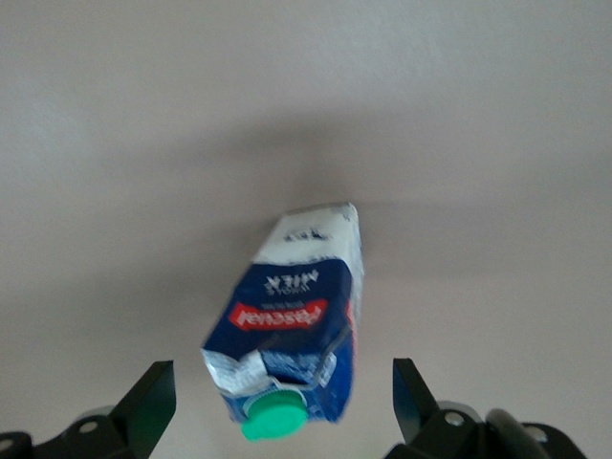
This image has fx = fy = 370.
**Question:** Determine whether the green cap @ (277, 415) is within 0.023 m of the end-effector fingertips. (yes/no)
**Answer:** No.

